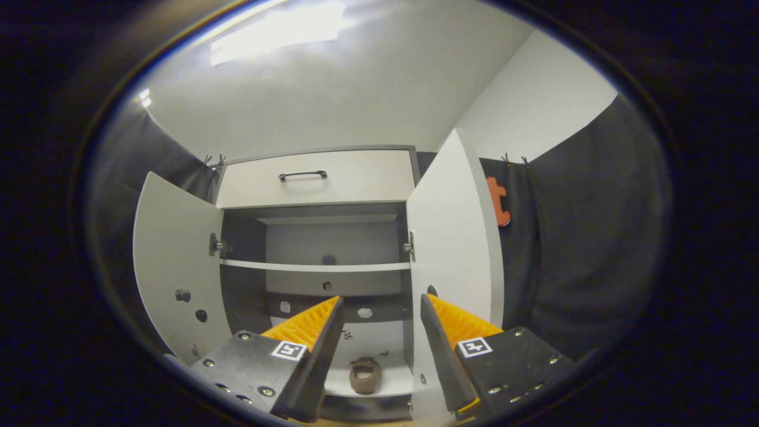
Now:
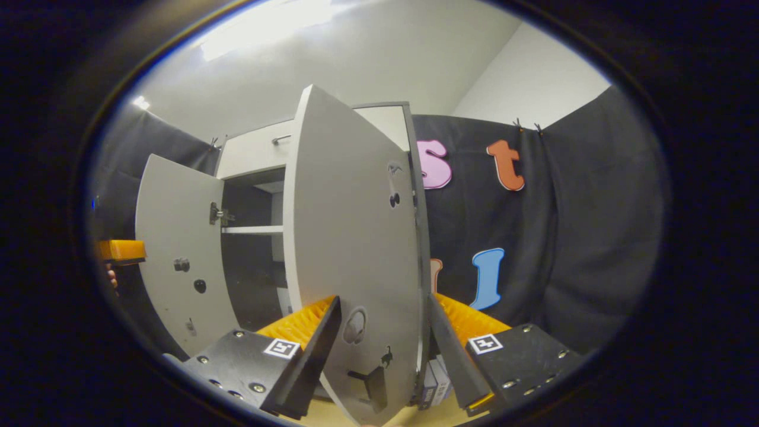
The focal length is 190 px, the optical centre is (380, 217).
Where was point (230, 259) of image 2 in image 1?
[229, 290]
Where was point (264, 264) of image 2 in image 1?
[259, 295]
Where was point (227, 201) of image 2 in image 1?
[225, 231]
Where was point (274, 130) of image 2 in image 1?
[280, 163]
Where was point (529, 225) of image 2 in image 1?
[514, 255]
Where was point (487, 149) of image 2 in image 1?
hidden
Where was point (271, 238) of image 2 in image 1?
[266, 272]
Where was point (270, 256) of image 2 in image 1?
[264, 288]
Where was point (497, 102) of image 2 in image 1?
[485, 135]
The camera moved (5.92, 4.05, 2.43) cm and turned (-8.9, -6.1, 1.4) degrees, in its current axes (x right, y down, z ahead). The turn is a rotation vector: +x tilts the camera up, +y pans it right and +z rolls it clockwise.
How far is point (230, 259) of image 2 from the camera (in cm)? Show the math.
In image 1: (229, 290)
Lens distortion: too large to triangulate
Depth ≈ 40.4 cm
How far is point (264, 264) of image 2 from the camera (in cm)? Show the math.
In image 1: (259, 295)
Lens distortion: too large to triangulate
Depth ≈ 57.7 cm
